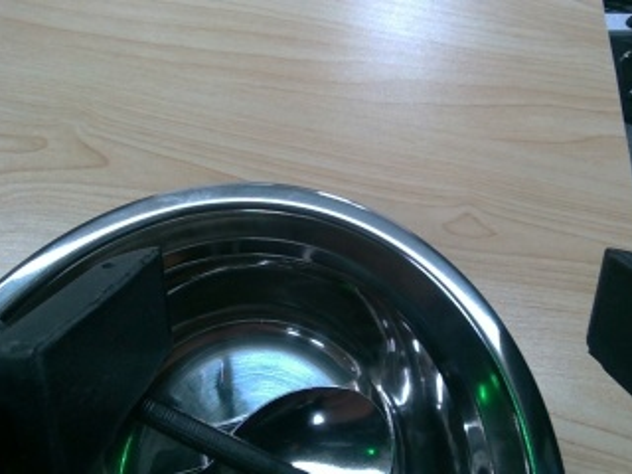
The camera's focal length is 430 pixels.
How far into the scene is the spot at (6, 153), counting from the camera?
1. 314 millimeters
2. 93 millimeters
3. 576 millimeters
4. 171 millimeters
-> 4.
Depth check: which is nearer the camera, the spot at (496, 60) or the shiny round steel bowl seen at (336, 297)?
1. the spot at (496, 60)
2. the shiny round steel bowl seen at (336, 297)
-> 2.
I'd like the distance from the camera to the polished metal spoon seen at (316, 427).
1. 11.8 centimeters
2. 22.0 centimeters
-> 1.
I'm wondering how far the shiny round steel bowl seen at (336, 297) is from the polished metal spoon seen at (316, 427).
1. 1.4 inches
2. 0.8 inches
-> 1.
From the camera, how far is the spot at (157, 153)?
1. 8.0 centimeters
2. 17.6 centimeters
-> 2.
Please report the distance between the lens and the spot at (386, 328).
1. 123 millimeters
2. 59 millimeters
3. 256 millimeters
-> 1.
